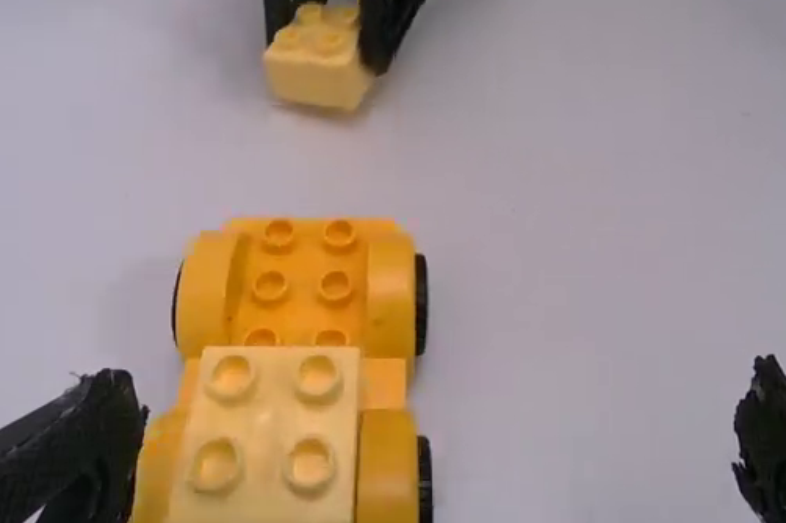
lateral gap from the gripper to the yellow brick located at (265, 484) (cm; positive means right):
-3
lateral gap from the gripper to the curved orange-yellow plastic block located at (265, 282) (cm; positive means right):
-4
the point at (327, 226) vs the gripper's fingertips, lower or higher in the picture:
higher
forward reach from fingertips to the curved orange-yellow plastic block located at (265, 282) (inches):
2
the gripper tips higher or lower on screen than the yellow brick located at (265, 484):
higher
